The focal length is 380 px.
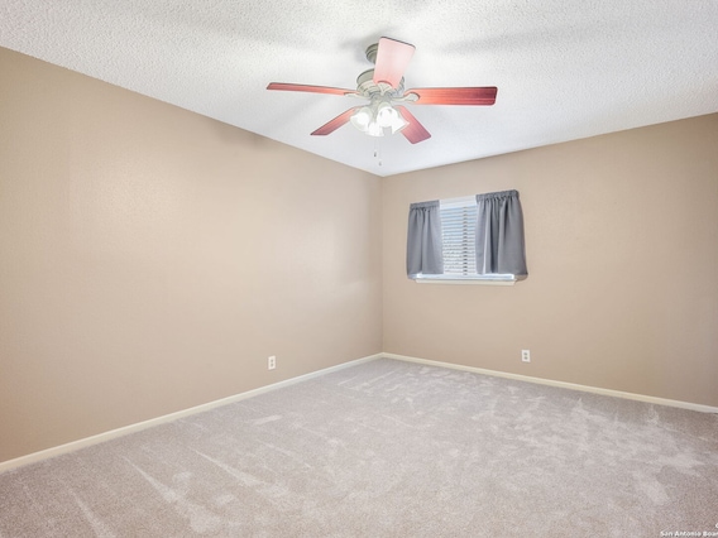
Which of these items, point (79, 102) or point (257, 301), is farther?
point (257, 301)

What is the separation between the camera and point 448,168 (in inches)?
177

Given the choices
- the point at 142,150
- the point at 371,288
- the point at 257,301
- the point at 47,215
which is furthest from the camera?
the point at 371,288

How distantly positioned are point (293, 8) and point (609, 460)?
120 inches

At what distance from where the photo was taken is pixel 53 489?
2.02 metres

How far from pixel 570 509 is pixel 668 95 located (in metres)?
2.86

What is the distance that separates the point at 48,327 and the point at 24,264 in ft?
1.33

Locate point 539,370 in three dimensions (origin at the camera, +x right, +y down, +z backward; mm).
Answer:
(1836, 1037, -3846)

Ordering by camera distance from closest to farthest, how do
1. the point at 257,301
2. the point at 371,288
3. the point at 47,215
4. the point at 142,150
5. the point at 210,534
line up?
the point at 210,534 < the point at 47,215 < the point at 142,150 < the point at 257,301 < the point at 371,288

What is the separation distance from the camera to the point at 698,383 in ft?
10.0

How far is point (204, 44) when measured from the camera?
218 cm

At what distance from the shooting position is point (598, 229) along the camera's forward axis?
353 cm

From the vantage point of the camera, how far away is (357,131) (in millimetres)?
3499

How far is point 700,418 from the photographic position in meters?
2.85

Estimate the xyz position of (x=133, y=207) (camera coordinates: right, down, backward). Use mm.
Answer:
(-1633, -443, -2777)

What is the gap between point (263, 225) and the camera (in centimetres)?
364

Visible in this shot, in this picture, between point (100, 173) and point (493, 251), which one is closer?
point (100, 173)

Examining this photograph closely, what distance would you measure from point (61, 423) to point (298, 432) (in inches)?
58.5

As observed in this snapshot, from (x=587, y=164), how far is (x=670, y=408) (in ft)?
7.32

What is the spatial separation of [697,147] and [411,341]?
334cm

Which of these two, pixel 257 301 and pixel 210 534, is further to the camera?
pixel 257 301

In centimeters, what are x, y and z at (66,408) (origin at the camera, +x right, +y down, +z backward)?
(-186, 89, -244)

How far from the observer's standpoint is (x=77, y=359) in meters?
2.49
